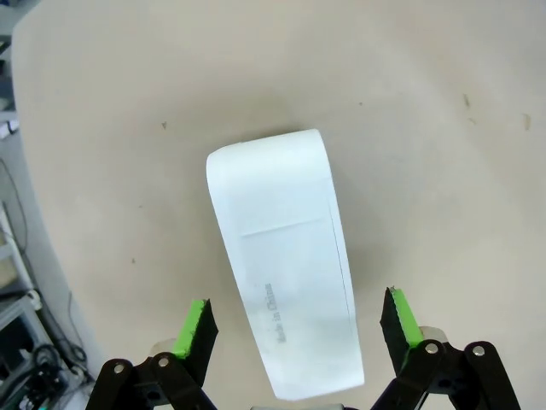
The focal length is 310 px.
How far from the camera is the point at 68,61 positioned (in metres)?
0.167

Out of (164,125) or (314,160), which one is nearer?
(314,160)

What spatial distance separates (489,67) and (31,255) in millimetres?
1675

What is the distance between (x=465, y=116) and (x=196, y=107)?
170 mm

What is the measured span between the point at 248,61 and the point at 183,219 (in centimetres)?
10.5

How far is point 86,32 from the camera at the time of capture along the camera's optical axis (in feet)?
0.530

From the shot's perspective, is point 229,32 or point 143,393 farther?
point 229,32

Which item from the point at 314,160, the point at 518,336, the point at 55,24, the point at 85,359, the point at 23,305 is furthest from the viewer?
the point at 85,359

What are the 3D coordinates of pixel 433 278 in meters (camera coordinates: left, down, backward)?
(-0.114, 0.048, -0.195)

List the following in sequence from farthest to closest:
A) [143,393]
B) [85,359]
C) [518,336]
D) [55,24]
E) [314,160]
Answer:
[85,359] → [518,336] → [55,24] → [314,160] → [143,393]

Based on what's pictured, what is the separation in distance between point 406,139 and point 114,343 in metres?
0.271

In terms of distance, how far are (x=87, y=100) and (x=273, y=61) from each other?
126mm

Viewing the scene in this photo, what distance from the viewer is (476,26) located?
0.493ft

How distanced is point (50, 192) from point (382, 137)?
236 millimetres

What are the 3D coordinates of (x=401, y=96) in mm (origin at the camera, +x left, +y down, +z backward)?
(-77, -68, -167)

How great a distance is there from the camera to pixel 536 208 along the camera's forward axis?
7.03 inches

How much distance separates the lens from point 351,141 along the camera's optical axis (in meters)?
0.175

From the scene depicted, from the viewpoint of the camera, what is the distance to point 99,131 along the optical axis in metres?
0.179

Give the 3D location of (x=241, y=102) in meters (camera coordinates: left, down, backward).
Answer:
(0.018, -0.062, -0.172)

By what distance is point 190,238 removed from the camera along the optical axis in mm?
194

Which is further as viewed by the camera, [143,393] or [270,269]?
[270,269]

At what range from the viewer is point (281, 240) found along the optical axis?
4.68 inches

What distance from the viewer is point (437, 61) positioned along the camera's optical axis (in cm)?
16.0
